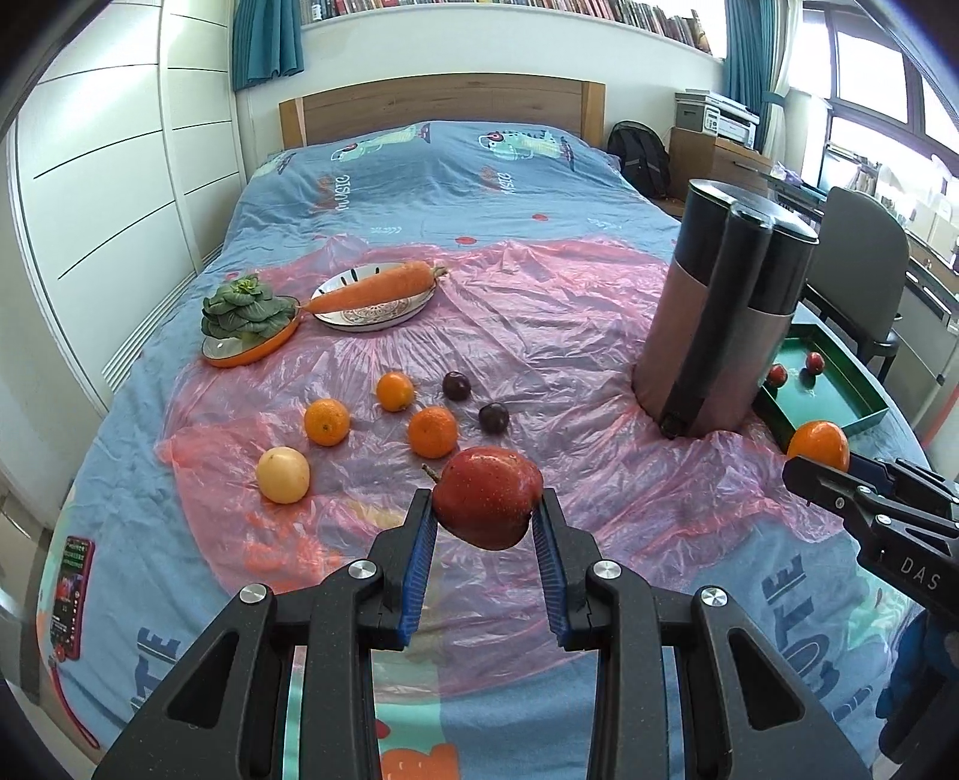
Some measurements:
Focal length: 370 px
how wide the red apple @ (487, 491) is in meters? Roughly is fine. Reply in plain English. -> About 0.03m, judging by the image.
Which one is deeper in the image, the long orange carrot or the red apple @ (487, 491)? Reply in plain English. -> Looks like the long orange carrot.
